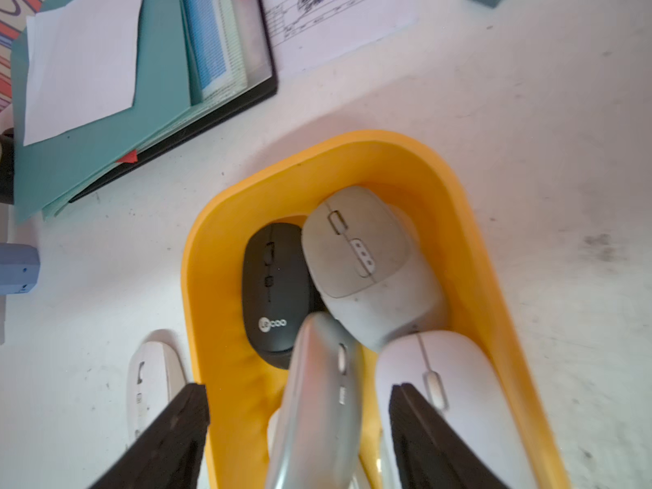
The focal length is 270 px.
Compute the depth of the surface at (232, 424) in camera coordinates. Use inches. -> 7
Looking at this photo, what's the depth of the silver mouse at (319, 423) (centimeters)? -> 15
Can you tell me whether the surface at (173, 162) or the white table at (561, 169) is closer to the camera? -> white table at (561, 169)
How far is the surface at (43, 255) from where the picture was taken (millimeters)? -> 334
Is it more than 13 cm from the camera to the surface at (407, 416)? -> No.
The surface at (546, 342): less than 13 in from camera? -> Yes.
